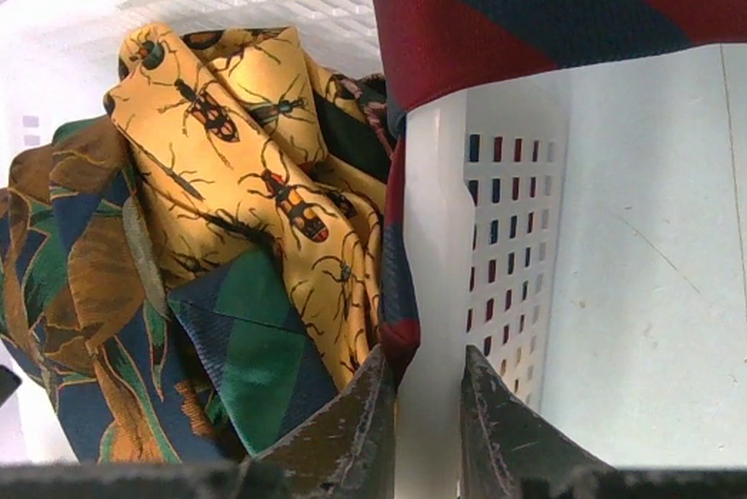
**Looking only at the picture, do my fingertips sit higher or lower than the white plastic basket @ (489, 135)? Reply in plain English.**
The fingertips are lower in the picture.

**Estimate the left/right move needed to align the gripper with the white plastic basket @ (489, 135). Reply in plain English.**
1.4 centimetres to the right, roughly.

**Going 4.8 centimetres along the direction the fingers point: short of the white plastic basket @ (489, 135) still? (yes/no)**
No.

